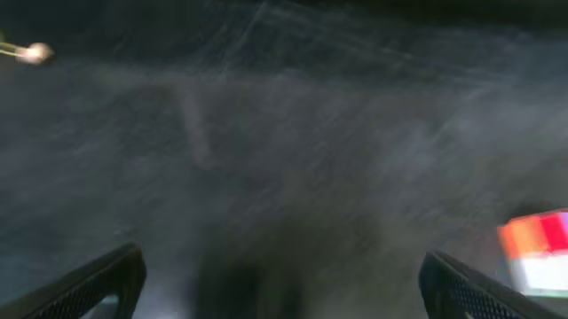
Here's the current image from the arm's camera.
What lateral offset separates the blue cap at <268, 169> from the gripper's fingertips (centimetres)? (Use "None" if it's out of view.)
None
Point to a cube. (Use "None" if it's out of view.)
<537, 252>
